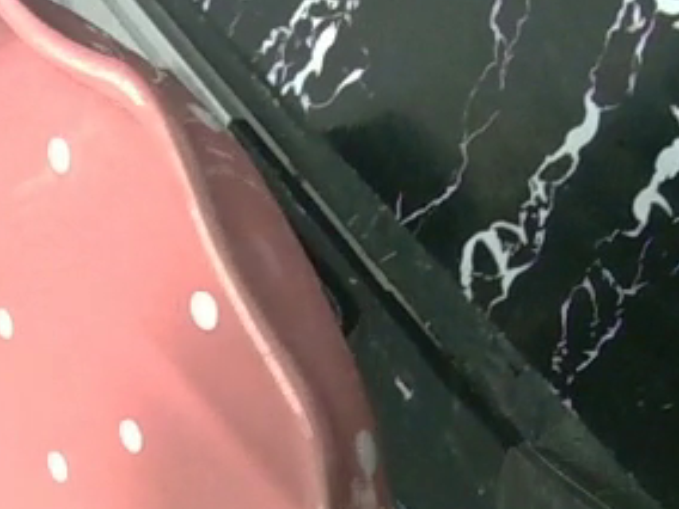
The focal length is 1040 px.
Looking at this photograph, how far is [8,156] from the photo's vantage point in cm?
19.2

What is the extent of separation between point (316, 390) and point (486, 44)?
0.27 metres

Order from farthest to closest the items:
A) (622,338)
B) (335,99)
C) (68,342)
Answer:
1. (335,99)
2. (622,338)
3. (68,342)

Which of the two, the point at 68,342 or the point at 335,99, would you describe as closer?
the point at 68,342

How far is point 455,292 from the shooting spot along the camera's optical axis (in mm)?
411

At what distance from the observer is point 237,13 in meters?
0.50

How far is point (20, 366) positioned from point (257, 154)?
1.002ft

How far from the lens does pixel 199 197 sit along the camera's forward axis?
0.14m

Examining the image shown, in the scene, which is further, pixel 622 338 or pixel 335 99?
pixel 335 99

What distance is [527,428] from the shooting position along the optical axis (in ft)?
1.32

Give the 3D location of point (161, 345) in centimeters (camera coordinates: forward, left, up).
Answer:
(16.3, 2.9, -1.5)

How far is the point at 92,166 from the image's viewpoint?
169 mm

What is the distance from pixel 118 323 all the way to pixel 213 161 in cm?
4.4

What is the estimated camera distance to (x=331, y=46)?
1.477 ft

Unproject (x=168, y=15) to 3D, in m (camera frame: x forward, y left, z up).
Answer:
(0.550, 0.091, 0.126)

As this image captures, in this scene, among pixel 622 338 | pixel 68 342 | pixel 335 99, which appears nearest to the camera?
pixel 68 342

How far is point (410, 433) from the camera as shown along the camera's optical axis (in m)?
0.44

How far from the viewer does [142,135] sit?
0.15 meters

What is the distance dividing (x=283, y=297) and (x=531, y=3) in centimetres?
25.5

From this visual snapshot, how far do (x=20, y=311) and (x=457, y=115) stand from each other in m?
0.23

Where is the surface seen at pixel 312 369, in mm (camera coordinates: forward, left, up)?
(139, 4, -15)

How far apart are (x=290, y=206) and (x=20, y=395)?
28.7cm
